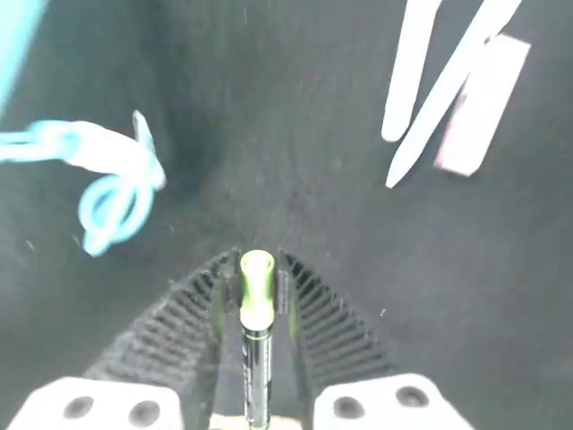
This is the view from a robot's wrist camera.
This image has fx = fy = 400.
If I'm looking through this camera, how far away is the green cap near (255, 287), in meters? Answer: 0.124 m
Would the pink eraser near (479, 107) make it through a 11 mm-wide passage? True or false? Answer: false
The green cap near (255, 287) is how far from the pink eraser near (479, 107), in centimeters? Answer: 15.0 cm
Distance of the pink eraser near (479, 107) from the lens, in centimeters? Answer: 20.2 cm
